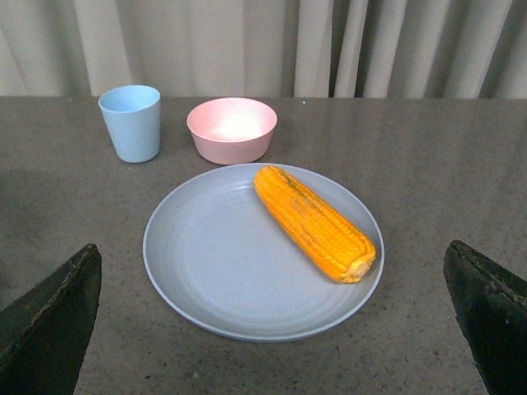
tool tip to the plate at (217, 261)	310 millimeters
